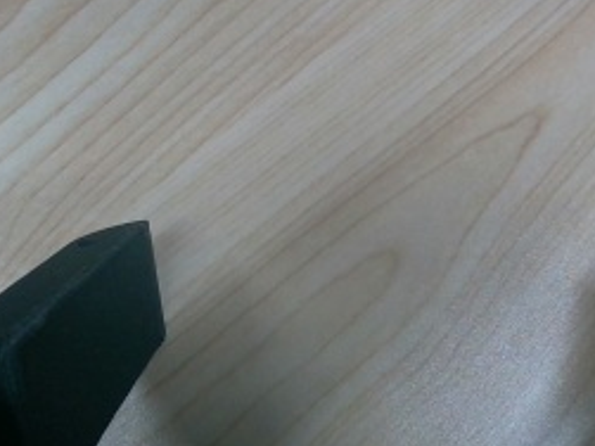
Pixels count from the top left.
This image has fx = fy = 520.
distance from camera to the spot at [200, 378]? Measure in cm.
The camera is 11.3 cm from the spot at [200, 378].
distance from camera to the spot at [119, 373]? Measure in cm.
The camera is 8.2 cm from the spot at [119, 373].
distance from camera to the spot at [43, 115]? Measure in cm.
The camera is 15.0 cm from the spot at [43, 115].
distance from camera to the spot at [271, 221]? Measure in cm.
The camera is 12.8 cm from the spot at [271, 221].
